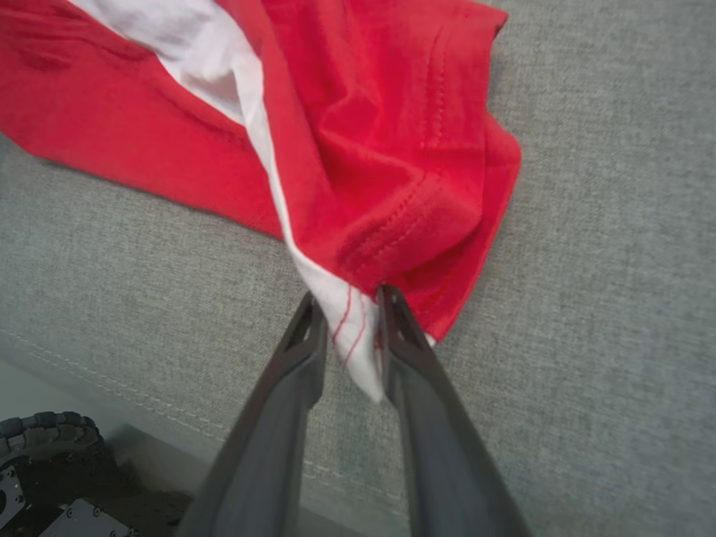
When the spot at pixel x=251, y=159 and the spot at pixel x=561, y=488 are compared by camera distance, the farther is the spot at pixel x=251, y=159.
Measured from the camera, the spot at pixel x=394, y=64 is 4.7 in away.
Between the spot at pixel x=155, y=341 and the spot at pixel x=370, y=418, the lens is nearest to the spot at pixel x=370, y=418.
Seen from the camera, the spot at pixel x=603, y=155 lies at a depth of 4.4 in.
Measured from the camera, the spot at pixel x=689, y=25 is 4.6 in away.
From the spot at pixel x=251, y=159 to the spot at pixel x=689, y=25 it is 6.1 in.
